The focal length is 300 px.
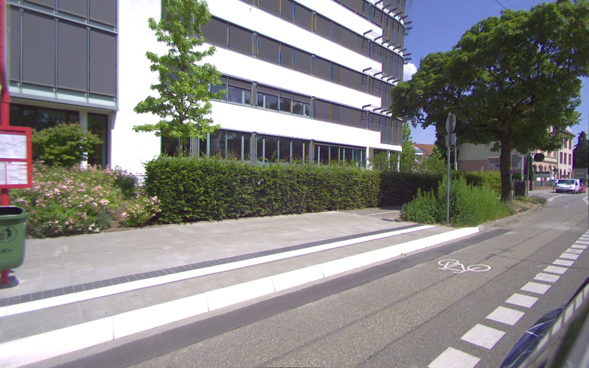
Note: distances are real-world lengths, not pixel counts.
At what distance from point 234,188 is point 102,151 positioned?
9.60m

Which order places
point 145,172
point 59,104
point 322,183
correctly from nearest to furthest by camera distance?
point 145,172 < point 322,183 < point 59,104

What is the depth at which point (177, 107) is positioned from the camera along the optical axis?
10023 millimetres

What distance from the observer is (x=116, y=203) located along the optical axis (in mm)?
7872

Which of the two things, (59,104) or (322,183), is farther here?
(59,104)

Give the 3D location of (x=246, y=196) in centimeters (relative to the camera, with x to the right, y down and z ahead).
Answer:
(-141, 48, 977)

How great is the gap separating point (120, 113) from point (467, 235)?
15048 mm

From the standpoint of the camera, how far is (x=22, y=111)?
12988mm

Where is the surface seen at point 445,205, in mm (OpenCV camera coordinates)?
(4834, 750, 9488)

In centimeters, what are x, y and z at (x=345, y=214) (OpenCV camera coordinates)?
(201, 122, 1120)

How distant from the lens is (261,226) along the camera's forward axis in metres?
8.30

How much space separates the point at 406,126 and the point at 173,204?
107 ft

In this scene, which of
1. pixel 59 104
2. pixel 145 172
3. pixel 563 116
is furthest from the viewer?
pixel 563 116

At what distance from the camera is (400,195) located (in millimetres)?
15926

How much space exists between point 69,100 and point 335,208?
12045mm

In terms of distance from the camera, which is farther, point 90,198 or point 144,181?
point 144,181

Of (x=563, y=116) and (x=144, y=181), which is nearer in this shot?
(x=144, y=181)

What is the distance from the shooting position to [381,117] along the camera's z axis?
28.3m

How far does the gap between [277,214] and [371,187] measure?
5.51 metres

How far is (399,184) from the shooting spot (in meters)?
15.6

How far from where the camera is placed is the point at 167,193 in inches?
324

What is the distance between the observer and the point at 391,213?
39.3 feet

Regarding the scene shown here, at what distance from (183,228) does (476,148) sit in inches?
2563
